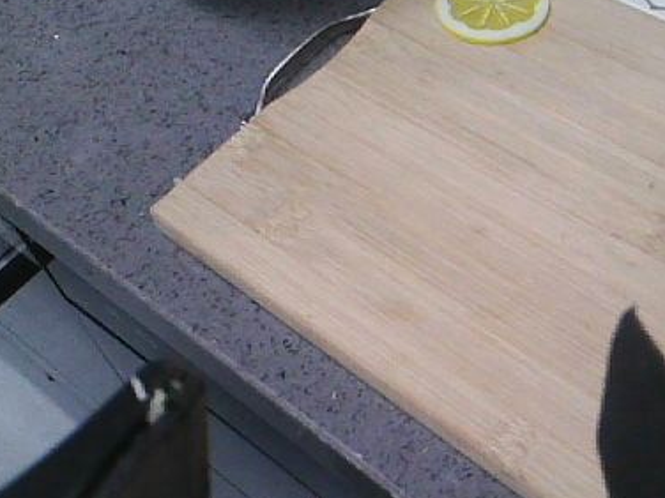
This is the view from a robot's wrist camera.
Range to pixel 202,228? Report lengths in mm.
384 mm
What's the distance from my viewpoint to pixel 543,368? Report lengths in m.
0.332 m
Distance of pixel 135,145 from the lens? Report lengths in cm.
42.9 cm
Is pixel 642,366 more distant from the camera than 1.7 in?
Yes
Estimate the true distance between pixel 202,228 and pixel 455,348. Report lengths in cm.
12.3 cm
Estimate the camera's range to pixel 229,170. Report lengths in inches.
15.7 in
